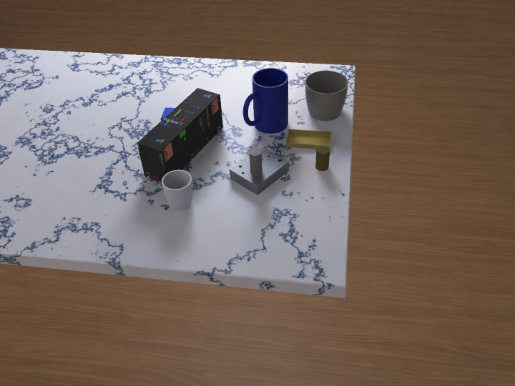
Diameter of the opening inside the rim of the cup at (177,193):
45 millimetres
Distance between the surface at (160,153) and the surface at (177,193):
83 millimetres
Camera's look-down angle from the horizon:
44°
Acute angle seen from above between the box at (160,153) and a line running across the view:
61°
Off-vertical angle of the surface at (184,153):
0°
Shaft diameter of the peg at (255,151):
22 millimetres
